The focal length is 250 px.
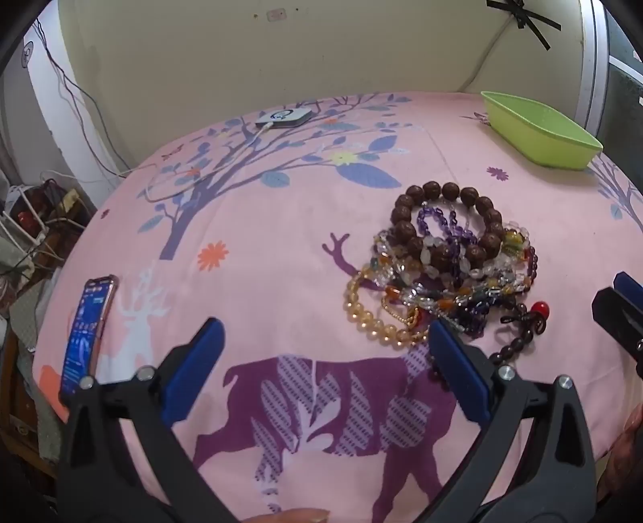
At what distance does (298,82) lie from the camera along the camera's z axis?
41.2cm

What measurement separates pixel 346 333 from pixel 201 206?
21.8cm

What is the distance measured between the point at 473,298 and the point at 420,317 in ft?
0.114

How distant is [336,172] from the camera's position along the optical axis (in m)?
0.249

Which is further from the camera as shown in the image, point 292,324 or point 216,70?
point 216,70

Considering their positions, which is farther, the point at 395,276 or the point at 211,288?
the point at 211,288

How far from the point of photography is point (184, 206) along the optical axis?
10.55 inches

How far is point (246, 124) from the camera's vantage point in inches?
17.11

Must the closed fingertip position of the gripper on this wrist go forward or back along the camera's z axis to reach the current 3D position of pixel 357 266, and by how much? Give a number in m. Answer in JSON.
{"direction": "forward", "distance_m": 0.040}

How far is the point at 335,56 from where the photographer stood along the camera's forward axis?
365mm

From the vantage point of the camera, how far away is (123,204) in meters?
0.333

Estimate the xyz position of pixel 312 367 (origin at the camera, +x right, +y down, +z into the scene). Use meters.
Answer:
(-0.007, 0.065, 0.133)

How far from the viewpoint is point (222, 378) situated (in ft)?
0.445

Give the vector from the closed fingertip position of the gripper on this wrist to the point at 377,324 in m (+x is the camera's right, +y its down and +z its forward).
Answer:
(0.032, 0.007, 0.011)

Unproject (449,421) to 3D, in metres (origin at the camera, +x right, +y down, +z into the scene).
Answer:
(0.068, 0.090, 0.099)

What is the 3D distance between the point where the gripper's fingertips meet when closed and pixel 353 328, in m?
0.024

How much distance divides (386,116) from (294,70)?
21.7cm

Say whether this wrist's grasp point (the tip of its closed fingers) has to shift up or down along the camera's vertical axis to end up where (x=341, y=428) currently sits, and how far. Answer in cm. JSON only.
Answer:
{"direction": "down", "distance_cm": 5.8}

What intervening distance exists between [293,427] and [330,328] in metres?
0.065

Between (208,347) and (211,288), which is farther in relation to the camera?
(211,288)

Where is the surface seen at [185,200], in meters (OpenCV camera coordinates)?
(-0.179, -0.070, 0.278)

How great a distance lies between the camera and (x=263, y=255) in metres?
0.193

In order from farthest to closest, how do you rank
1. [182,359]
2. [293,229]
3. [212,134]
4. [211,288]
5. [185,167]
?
1. [212,134]
2. [185,167]
3. [293,229]
4. [211,288]
5. [182,359]

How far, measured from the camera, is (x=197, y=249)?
0.699 feet

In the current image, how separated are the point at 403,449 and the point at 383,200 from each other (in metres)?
0.188

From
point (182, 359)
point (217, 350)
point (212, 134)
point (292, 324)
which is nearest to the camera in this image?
point (182, 359)

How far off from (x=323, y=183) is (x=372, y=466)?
234 millimetres
